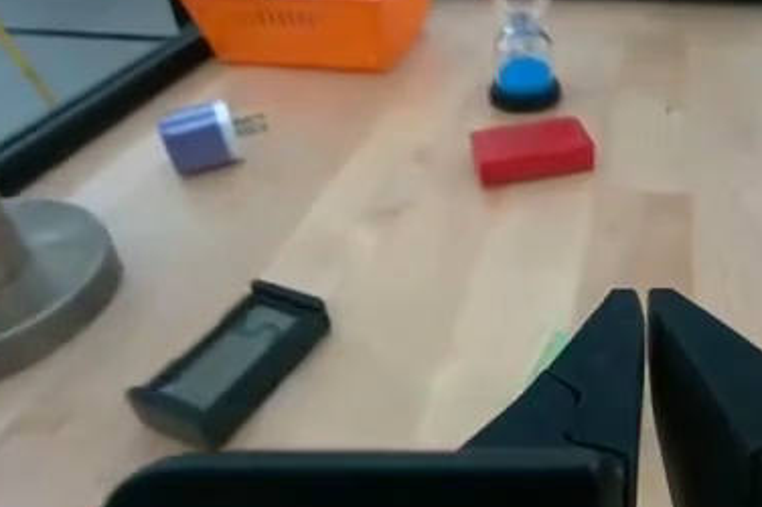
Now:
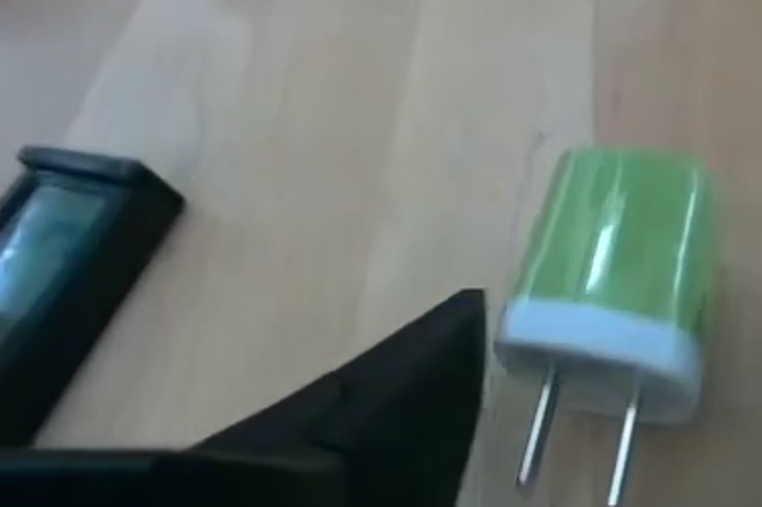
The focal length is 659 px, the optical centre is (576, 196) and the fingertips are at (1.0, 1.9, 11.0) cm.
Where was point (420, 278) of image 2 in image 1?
[465, 389]
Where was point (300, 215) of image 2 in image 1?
[398, 347]
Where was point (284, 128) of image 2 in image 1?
[394, 298]
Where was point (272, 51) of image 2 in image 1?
[391, 253]
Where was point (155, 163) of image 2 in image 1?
[326, 302]
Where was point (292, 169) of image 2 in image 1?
[396, 321]
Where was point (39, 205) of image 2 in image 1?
[257, 313]
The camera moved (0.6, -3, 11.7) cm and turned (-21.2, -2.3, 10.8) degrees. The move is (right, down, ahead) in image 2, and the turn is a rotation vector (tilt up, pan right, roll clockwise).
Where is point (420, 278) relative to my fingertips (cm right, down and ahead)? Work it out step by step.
Match in image 1: (465, 389)
Lens distortion: small
Without the rotation = (465, 389) rotated by (21.2, 2.3, -10.8) degrees = (510, 155)
Parallax in y = 155 - 278 = -123 px
Pixels from centre = 155 - 196 = -41 px
Depth = (focal length * move down - pixels from centre * move ahead) / parallax = (659 * (-3) - (-41) * 11.7) / (-123) = (-1977 - (-479.7)) / (-123) = -1497.3 / (-123) = 12.2 cm
Right of the camera = (x - centre x) * depth / focal length = (420 - 576) * 12.2 / 659 = -2.9 cm
Down from the camera = (y - centre y) * depth / focal length = (278 - 196) * 12.2 / 659 = 1.5 cm
Offset = (right, down, depth) - fingertips = (-2.9, 1.5, 12.2) - (1.0, 1.9, 11.0) = (-3.9, -0.4, 1.2) cm
Between the fingers? maybe
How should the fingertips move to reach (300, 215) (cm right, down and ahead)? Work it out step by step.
Match in image 1: (398, 347)
Lens distortion: small
Without the rotation = (398, 347) rotated by (21.2, 2.3, -10.8) degrees = (438, 128)
Parallax in x = 438 - 300 = 138 px
Pixels from centre = 438 - 576 = -138 px
Depth = (focal length * move right - pixels from centre * move ahead) / parallax = (659 * 0.6 - (-138) * 11.7) / 138 = (395.4 - (-1614.6)) / 138 = 2010 / 138 = 14.6 cm
Right of the camera = (x - centre x) * depth / focal length = (300 - 576) * 14.6 / 659 = -6.1 cm
Down from the camera = (y - centre y) * depth / focal length = (215 - 196) * 14.6 / 659 = 0.4 cm
Offset = (right, down, depth) - fingertips = (-6.1, 0.4, 14.6) - (1.0, 1.9, 11.0) = (-7.1, -1.5, 3.6) cm
Between the fingers? no
